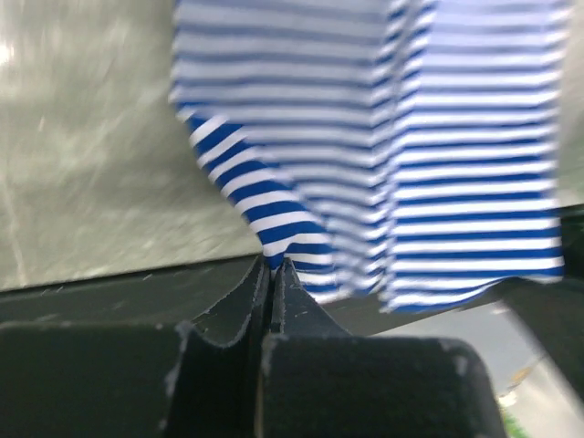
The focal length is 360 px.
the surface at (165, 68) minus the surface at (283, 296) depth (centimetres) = 4.3
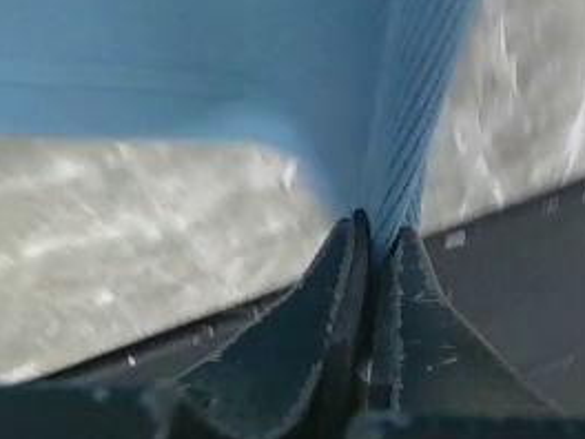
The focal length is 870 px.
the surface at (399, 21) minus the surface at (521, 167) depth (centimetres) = -4.7
